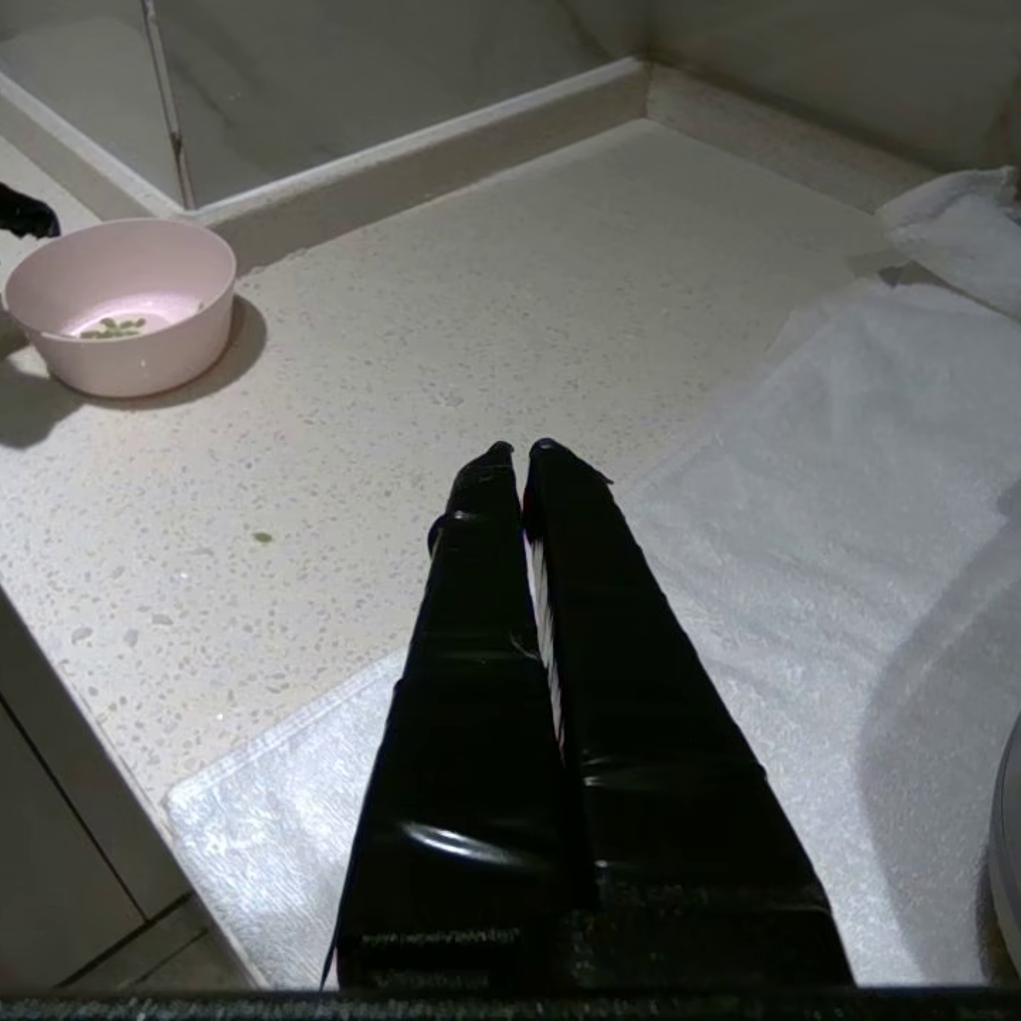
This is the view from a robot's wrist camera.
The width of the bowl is 11.9 centimetres.
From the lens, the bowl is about 54.1 centimetres away.
